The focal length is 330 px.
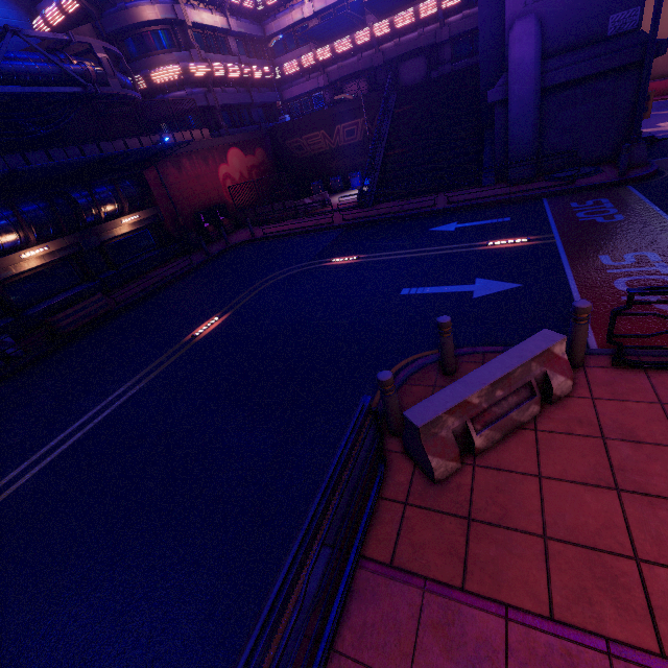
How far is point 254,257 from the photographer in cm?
1695

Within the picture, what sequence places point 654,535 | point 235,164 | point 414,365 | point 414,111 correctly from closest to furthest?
point 654,535, point 414,365, point 414,111, point 235,164

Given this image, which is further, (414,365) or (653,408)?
(414,365)

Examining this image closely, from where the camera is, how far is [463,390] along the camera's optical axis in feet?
13.3

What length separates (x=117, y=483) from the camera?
5.72 metres

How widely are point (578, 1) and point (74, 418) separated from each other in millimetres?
22296

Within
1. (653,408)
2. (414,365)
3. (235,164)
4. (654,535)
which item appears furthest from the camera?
(235,164)

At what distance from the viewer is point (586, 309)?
4594mm

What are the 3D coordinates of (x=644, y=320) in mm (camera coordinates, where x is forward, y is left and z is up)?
(5898, -5484, 230)

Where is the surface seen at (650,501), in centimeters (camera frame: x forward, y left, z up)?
(337, -319, -169)

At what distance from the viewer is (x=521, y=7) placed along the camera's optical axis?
13.7 m

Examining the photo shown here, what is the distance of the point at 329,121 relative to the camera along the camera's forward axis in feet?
87.8

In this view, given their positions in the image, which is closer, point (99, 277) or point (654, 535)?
point (654, 535)

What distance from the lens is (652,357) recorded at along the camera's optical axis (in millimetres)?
4910

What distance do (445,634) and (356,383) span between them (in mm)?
3912

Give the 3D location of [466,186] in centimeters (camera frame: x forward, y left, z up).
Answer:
(1755, -694, 776)

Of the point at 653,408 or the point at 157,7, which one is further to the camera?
the point at 157,7

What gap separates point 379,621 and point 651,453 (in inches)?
137

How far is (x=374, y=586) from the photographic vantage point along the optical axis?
3.34 meters

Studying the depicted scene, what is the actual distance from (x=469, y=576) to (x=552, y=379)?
106 inches

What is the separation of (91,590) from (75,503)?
6.12 ft

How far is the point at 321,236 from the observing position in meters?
17.1

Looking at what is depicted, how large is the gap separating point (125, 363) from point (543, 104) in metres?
19.5
